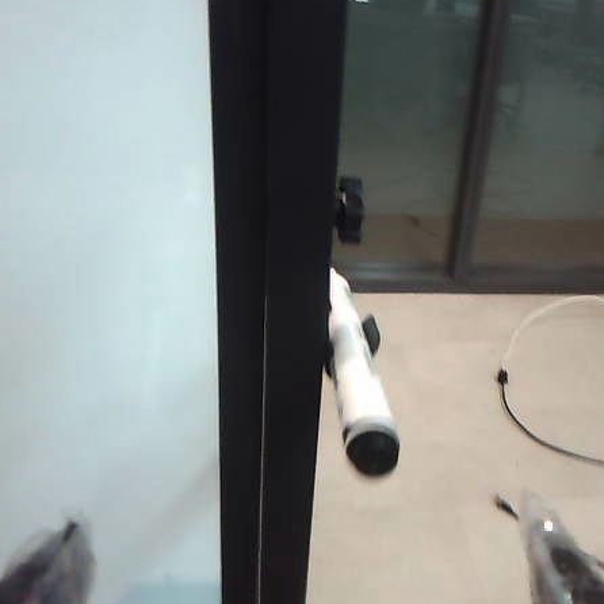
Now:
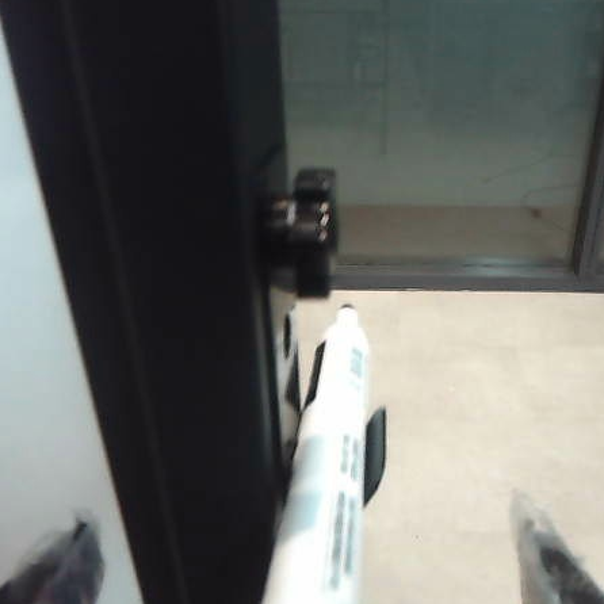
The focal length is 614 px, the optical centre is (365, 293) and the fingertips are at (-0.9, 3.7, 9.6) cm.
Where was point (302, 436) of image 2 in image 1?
[333, 325]
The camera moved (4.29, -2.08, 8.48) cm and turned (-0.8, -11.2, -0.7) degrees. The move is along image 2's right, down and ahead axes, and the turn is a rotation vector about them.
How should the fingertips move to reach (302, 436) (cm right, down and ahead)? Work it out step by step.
Match in image 1: (333, 325)
Lens distortion: small
Without the rotation = (333, 325) rotated by (0.8, 11.2, 0.7) degrees = (453, 317)
Parallax in x = 453 − 302 = 151 px
Pixels from centre = 453 − 365 = 88 px
Depth = (focal length × move right − pixels from centre × move ahead) / parallax = (614 × 4.29 − 88 × 8.48) / 151 = (2634.06 − 746.24) / 151 = 1887.82 / 151 = 12.5 cm
Right of the camera = (x − centre x) × depth / focal length = (302 − 365) × 12.5 / 614 = -1.3 cm
Down from the camera = (y − centre y) × depth / focal length = (436 − 293) × 12.5 / 614 = 2.9 cm
From the fingertips = (right, down, depth) − fingertips = (-1.3, 2.9, 12.5) − (-0.9, 3.7, 9.6) = (-0.4, -0.8, 2.9) cm
If I closed now, would that point be between the fingertips? no
